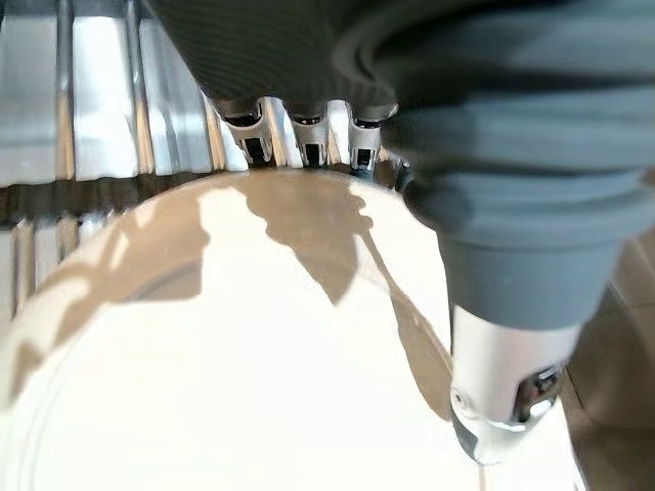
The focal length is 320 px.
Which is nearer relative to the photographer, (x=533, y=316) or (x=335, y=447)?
(x=533, y=316)

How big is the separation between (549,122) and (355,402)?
119 mm

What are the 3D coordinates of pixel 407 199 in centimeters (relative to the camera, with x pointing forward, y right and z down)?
(6.6, 1.5, -1.3)

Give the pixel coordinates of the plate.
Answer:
[226,367]

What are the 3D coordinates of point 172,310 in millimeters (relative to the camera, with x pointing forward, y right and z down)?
(136, -68, 20)

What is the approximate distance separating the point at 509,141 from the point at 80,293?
147 millimetres

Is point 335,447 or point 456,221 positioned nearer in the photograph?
point 456,221

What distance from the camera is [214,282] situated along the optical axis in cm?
14.0

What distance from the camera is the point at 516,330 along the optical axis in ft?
0.210

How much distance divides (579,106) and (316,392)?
12.3 cm

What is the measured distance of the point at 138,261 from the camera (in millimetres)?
130

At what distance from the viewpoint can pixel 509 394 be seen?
0.243 ft

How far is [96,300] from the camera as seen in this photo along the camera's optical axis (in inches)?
4.97

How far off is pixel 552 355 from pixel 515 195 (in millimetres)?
36

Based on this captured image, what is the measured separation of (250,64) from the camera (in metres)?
0.072

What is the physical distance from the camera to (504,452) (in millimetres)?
87

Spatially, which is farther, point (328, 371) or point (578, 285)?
point (328, 371)

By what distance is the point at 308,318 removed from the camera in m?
0.141
